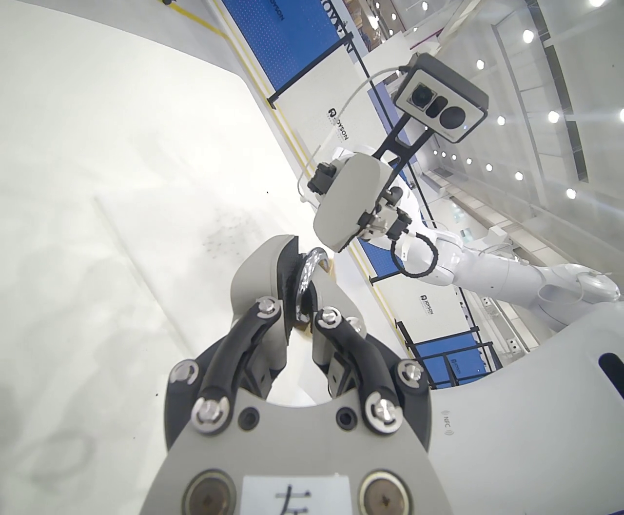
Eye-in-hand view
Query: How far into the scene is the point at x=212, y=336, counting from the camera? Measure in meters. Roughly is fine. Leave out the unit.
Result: 0.28
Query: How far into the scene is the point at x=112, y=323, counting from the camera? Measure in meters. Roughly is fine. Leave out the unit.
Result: 0.20
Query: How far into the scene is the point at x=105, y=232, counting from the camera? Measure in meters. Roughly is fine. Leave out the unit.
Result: 0.21
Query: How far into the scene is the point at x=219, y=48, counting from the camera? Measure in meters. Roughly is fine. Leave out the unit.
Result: 2.17
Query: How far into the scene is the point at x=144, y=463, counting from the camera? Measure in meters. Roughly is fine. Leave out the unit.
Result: 0.18
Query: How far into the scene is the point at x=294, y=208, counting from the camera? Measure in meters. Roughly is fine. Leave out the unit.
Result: 0.63
